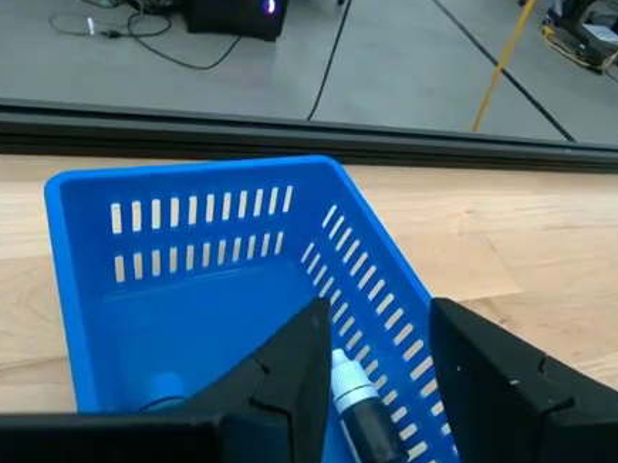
please estimate depth for the small dropper bottle located at (361, 405)
In cm, please.
Answer: 17.1 cm
What depth would a depth sensor at the camera report for the blue slotted basket located at (235, 286) in cm?
Answer: 21.3 cm
Looking at this photo, what's the depth of pixel (353, 100) in cm?
Answer: 208.6 cm
Depth reading at pixel (2, 122) in cm?
Answer: 22.3 cm
What's the camera's distance to pixel (404, 26) in cm?
Answer: 292.5 cm
Pixel (291, 421) further away than pixel (192, 263)?
Answer: Nope
